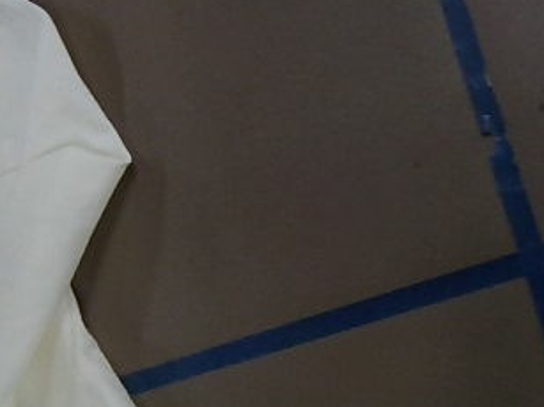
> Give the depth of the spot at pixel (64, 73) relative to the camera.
Around 16 in
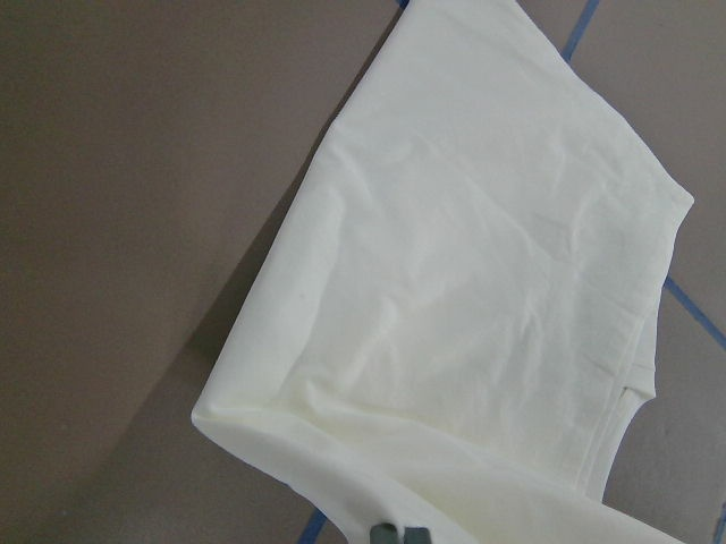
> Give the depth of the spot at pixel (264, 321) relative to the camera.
Around 11 in
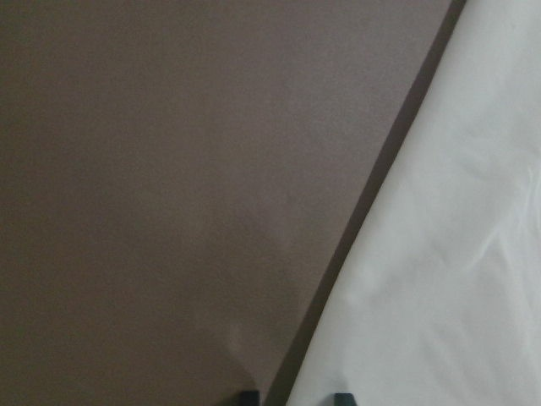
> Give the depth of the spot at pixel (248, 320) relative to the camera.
Around 6 in
